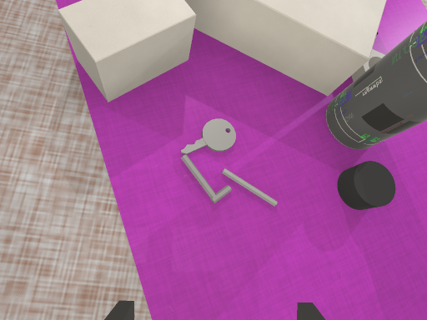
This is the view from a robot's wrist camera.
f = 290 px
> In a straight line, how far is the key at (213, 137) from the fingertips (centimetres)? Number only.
13.5
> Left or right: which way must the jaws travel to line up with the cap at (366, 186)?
right
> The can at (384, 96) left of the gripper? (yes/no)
no
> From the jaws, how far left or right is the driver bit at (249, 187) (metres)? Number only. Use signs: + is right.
0.026
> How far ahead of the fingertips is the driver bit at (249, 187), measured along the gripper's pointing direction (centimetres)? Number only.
10.5
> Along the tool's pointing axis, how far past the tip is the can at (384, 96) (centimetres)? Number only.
8.4
